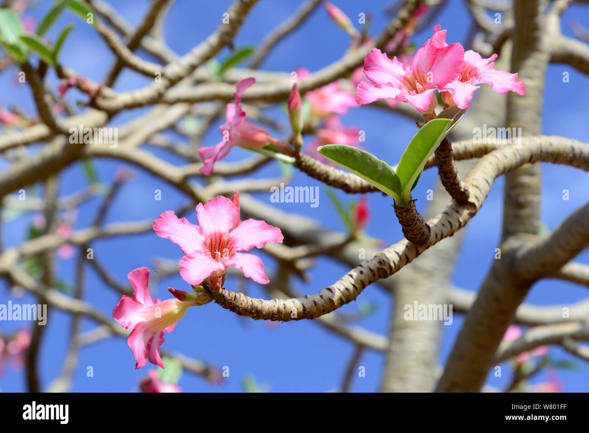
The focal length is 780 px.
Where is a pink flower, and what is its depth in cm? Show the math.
Location: (218, 240)
Edges: (155, 232), (282, 241)
Apparent span = √((282 − 155)² + (241 − 232)²) = 127 px
Actual span ≈ 5.4 cm
Depth = focal length × actual span ÷ apparent span = 780 × 5.4 ÷ 127 = 33.2 cm
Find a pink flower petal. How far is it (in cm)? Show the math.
Location: (254, 235)
Edges: (231, 237), (282, 232)
Apparent span = √((282 − 231)² + (237 − 232)²) = 51 px
Actual span ≈ 2.2 cm
Depth = focal length × actual span ÷ apparent span = 780 × 2.2 ÷ 51 = 33.6 cm
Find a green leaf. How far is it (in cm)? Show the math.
Location: (365, 168)
Edges: (320, 146), (400, 189)
Apparent span = √((400 − 320)² + (189 − 146)²) = 91 px
Actual span ≈ 3.8 cm
Depth = focal length × actual span ÷ apparent span = 780 × 3.8 ÷ 91 = 32.6 cm
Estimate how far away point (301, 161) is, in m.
0.453
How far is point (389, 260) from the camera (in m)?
0.357
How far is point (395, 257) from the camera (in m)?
0.359
